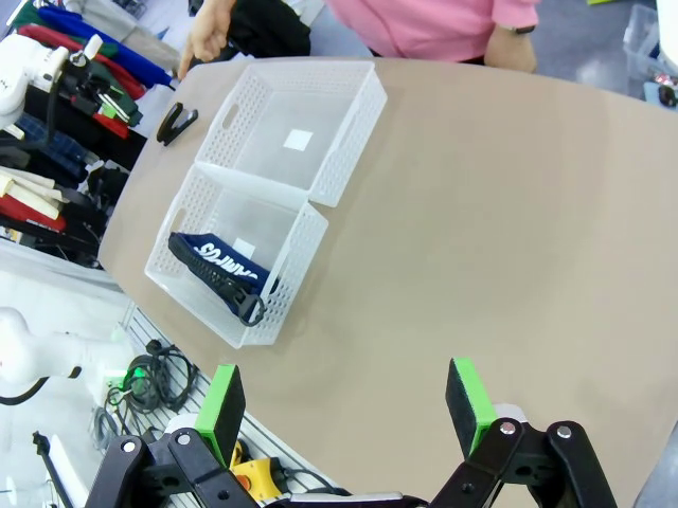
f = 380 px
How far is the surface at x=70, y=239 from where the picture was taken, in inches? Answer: 90.1 in
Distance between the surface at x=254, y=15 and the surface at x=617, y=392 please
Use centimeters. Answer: 213.6 cm
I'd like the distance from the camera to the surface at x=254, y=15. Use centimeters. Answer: 171.0 cm
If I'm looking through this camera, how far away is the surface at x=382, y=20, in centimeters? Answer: 58.0 cm
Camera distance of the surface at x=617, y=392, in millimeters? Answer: 303 mm
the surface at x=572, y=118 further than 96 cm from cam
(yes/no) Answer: no
